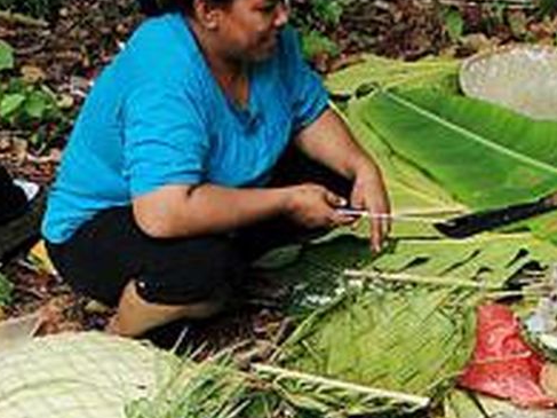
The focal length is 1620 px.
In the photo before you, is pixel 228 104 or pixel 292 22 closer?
pixel 228 104

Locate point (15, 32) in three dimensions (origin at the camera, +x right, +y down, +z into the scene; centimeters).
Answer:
(-86, -57, 533)

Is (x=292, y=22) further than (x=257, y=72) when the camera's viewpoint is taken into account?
Yes

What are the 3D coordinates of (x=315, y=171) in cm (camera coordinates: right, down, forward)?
(8, -8, 363)

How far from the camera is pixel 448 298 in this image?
3.39m

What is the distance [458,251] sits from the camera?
356 centimetres

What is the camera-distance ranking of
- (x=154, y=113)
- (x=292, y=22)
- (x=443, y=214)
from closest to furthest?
(x=154, y=113) → (x=443, y=214) → (x=292, y=22)

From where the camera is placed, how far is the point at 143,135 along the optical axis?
3.14 metres

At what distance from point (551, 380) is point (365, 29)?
226cm

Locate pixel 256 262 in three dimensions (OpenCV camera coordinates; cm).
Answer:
(-5, 12, 362)

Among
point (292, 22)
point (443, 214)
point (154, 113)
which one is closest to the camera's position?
point (154, 113)

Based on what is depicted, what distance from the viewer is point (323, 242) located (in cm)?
363

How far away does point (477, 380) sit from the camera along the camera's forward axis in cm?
322

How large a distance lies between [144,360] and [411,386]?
540 mm

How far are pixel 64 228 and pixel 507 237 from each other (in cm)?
97

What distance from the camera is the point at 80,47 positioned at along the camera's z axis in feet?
17.1

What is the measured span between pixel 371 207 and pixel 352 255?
0.20 metres

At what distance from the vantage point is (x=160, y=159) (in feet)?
10.2

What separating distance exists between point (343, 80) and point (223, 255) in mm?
1346

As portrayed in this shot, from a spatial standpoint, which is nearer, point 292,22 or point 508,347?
point 508,347

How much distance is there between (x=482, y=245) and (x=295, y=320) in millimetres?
449

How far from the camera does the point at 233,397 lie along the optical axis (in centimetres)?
317

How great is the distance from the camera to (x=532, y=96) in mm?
4026
